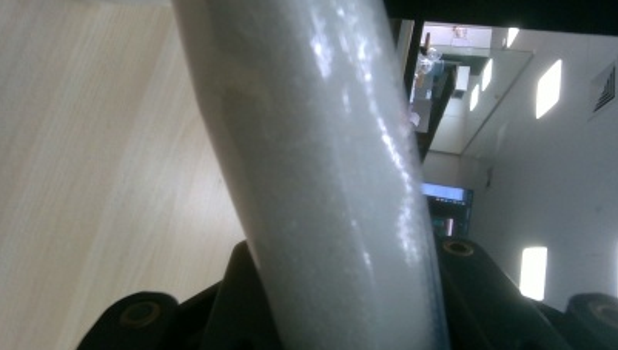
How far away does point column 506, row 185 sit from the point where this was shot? About 363.7 cm.
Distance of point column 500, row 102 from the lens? About 375.1 cm.
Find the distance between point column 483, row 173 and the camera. About 375.4 cm.
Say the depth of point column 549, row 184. About 313.3 cm.
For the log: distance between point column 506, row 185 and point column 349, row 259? About 417.2 cm.
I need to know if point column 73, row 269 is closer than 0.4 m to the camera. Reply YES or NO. YES.
